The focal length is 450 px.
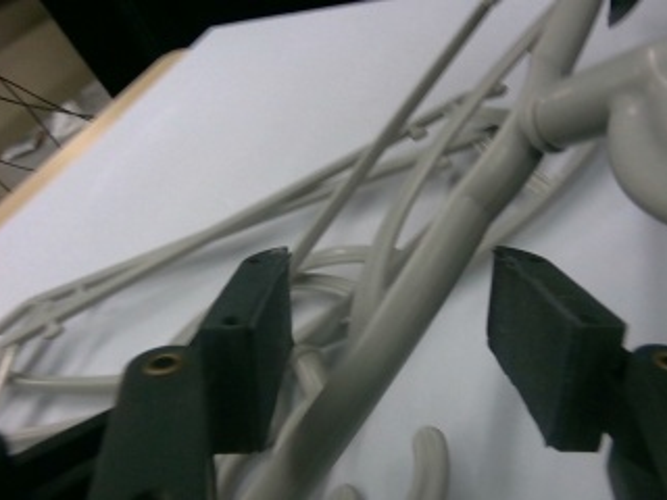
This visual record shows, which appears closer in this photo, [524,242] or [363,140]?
[524,242]

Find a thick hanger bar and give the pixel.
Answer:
[415,303]

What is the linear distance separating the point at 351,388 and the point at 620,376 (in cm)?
4.3

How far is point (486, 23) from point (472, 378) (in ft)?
1.070

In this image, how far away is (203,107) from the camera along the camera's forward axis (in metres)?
0.440

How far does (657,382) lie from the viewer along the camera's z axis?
0.061m

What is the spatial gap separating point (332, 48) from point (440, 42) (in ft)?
0.366

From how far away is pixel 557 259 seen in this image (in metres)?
0.207

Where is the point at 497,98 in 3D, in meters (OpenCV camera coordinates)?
(0.112, -0.103, 0.303)

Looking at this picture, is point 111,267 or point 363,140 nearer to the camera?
point 111,267

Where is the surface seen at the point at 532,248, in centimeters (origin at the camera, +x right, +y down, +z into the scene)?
(9.7, 0.0, 21.6)

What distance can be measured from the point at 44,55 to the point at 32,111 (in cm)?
18.3

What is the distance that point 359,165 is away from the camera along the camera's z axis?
0.834 ft

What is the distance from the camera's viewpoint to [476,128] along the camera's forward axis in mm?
271

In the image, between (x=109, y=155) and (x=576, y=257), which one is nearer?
(x=576, y=257)

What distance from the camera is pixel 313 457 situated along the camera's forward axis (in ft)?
0.271

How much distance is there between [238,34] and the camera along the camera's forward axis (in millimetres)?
546

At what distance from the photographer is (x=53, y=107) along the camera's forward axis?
152.0cm
